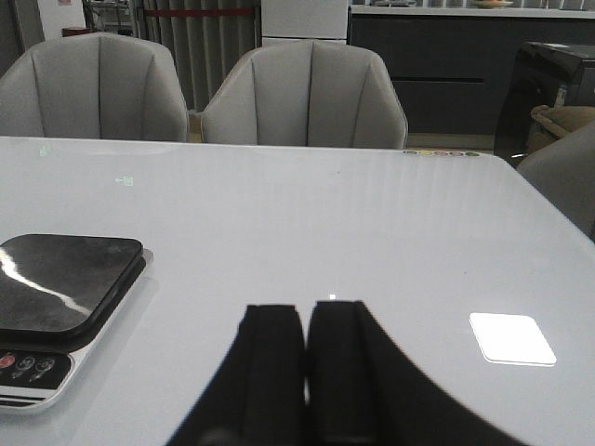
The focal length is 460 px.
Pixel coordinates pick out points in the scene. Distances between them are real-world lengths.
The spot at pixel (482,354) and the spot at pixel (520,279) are 14 cm apart.
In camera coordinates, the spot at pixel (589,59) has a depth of 154 cm.
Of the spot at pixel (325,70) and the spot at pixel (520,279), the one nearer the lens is the spot at pixel (520,279).
